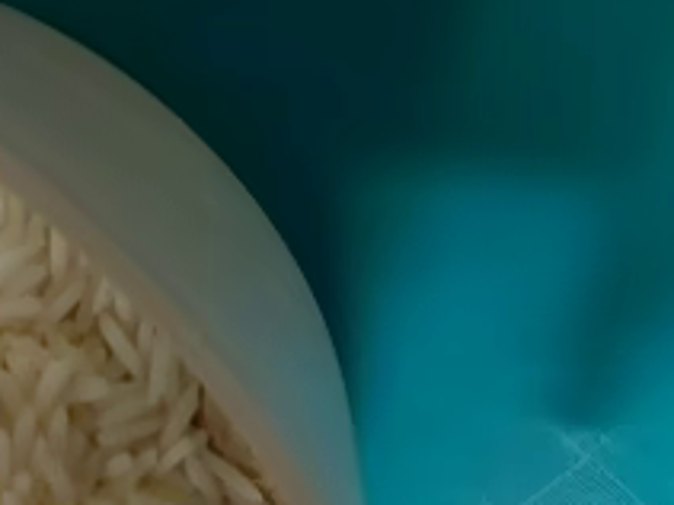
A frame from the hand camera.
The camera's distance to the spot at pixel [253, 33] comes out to ten centimetres.
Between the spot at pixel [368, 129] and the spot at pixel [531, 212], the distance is two centimetres.
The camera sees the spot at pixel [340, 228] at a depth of eleven centimetres.
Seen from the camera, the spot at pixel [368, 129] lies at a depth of ten centimetres.
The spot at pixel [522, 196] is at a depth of ten centimetres.
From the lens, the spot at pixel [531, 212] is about ten centimetres away.
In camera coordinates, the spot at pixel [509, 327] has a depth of eleven centimetres.
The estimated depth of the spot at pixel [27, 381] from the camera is ten centimetres.
